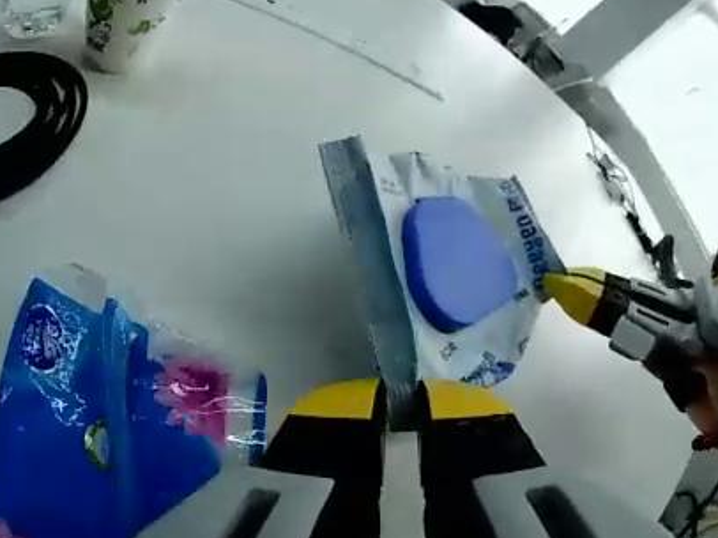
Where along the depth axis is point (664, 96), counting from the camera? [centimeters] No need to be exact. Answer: 166
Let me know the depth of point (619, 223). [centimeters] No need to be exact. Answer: 70
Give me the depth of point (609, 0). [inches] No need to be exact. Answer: 74
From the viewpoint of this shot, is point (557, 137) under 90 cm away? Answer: Yes.
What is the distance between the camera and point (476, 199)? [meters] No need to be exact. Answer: 0.23
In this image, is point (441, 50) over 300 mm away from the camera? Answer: Yes.
